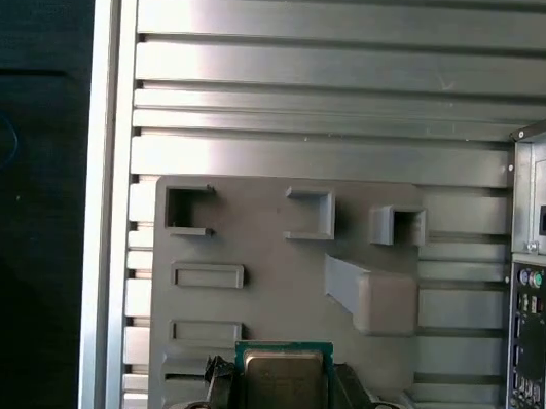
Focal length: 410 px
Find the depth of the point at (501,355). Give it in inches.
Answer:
It's roughly 13.4 in from the lens.
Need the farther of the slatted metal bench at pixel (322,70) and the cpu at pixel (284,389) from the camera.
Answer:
I'd go with the slatted metal bench.
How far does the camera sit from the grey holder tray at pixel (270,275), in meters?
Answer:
It's roughly 0.331 m from the lens.
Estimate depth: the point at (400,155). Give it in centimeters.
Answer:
It's roughly 34.6 cm from the lens.
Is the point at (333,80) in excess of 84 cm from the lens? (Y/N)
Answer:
N
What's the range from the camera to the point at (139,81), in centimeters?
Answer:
Roughly 34.4 cm.
